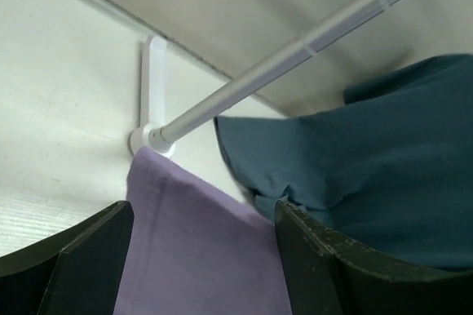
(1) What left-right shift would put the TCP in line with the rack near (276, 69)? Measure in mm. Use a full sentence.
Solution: Relative to the jaws, the side-to-side position of the rack near (276, 69) is 65 mm to the right.
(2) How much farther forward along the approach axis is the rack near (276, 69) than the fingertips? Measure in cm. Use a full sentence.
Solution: Counting only the direction the gripper points, the rack near (276, 69) is ahead of the jaw tips by 18.2 cm.
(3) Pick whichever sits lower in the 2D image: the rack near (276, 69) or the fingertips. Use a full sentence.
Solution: In the 2D image, the fingertips appear lower than the rack near (276, 69).
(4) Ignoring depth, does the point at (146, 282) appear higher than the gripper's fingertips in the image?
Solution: No.
